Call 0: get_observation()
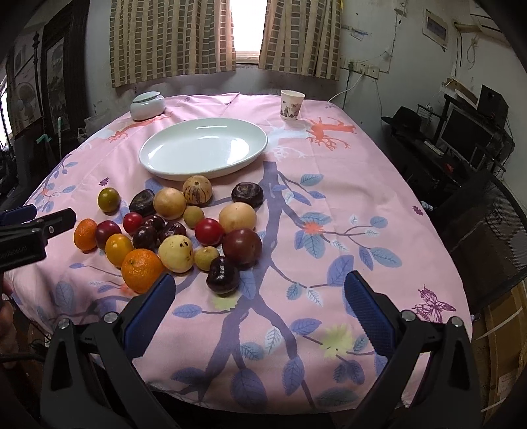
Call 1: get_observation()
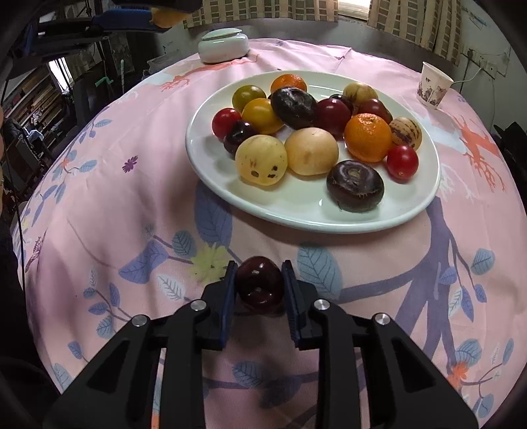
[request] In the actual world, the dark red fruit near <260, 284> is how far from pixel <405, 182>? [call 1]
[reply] ~0.154 m.
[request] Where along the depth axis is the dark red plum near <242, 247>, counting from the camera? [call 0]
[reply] ~0.198 m.
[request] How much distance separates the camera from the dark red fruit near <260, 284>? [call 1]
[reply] ~0.104 m.
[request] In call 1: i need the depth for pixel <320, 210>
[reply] ~0.143 m.
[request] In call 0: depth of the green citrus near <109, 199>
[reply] ~0.244 m.
